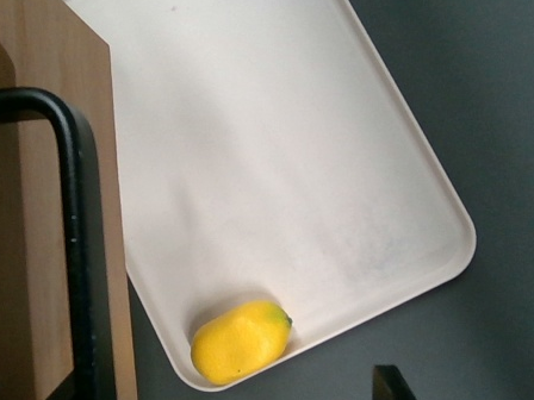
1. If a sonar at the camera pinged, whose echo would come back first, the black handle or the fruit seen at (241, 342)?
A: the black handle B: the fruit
A
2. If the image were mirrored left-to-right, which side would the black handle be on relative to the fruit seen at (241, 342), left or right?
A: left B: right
B
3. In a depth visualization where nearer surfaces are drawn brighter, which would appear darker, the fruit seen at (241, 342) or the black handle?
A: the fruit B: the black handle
A
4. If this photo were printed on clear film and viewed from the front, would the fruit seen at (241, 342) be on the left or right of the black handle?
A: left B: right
B
